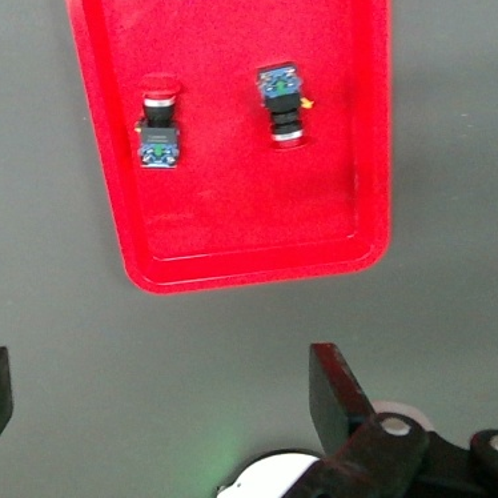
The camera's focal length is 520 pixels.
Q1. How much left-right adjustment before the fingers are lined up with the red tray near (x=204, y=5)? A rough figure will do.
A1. 0.02 m to the right

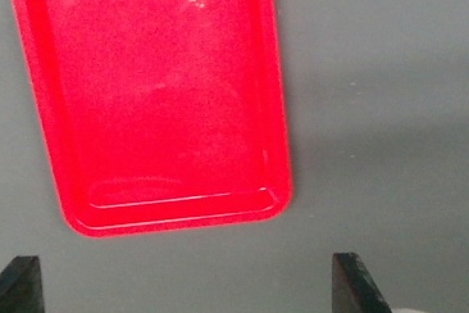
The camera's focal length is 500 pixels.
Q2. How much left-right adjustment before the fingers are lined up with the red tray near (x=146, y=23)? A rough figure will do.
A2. 0.07 m to the left

